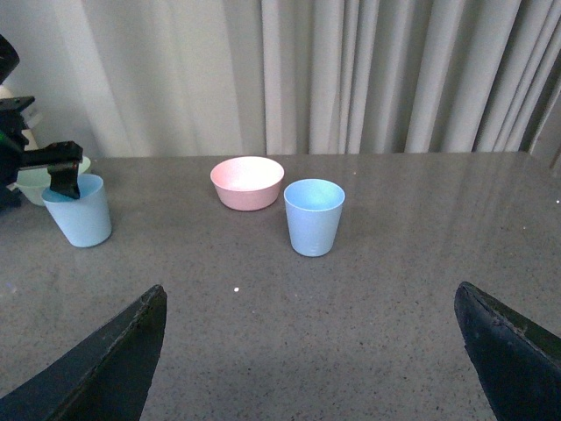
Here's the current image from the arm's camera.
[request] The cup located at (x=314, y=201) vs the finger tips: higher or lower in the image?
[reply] Higher.
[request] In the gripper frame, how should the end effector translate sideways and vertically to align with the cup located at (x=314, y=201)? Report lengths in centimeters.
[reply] Right: 3.7 cm, down: 15.7 cm.
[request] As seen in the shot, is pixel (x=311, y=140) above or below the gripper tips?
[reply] Above.
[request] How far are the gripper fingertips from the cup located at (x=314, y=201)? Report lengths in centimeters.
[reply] Roughly 38.8 cm.
